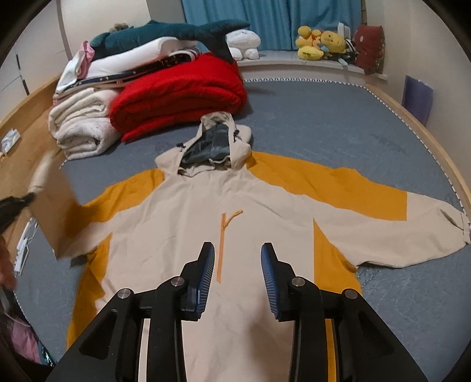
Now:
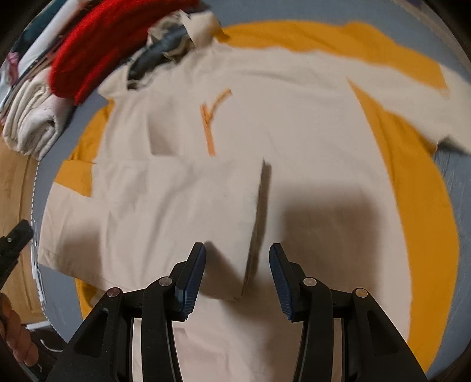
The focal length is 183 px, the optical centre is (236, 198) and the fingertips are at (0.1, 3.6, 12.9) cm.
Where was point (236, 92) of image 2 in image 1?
[245, 213]
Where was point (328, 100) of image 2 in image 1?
[295, 232]
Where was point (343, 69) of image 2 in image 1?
[314, 211]
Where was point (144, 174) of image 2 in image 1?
[174, 239]
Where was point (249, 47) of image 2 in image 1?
[264, 180]
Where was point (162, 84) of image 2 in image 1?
[201, 182]
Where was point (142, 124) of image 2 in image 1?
[181, 206]
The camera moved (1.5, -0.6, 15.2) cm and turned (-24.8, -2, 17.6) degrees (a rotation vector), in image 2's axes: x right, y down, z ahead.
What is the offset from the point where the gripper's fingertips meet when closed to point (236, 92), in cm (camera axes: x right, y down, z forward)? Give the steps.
Match in image 1: (245, 213)
Lens distortion: too large to triangulate
Depth ≈ 18.5 cm
Right of the camera ≈ 0.0 cm
Down from the camera ≈ -12.3 cm
From the fingertips = (right, down, depth) - fingertips = (0.0, -12.3, 18.5) - (0.1, 3.6, 12.9) = (-0.1, -15.9, 5.6) cm
Between the fingers? no
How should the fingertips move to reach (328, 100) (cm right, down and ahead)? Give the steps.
Match in image 1: (295, 232)
Lens distortion: too large to triangulate
Depth ≈ 14.9 cm
Right of the camera ≈ 9.5 cm
Down from the camera ≈ -10.1 cm
From the fingertips = (right, down, depth) - fingertips = (9.5, -10.1, 14.9) - (0.1, 3.6, 12.9) = (9.4, -13.7, 2.0) cm
Between the fingers? no
